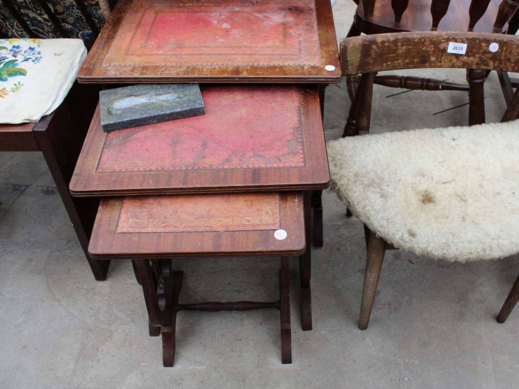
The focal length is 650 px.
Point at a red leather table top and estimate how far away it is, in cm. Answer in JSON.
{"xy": [215, 40], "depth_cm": 138.1}
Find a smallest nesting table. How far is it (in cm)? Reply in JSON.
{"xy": [203, 240], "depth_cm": 111.0}
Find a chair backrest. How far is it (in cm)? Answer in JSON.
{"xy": [443, 56], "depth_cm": 136.8}
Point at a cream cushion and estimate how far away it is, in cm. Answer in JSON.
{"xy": [457, 187], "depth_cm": 131.0}
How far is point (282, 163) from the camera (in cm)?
118.3
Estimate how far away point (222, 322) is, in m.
1.532
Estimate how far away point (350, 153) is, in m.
1.357
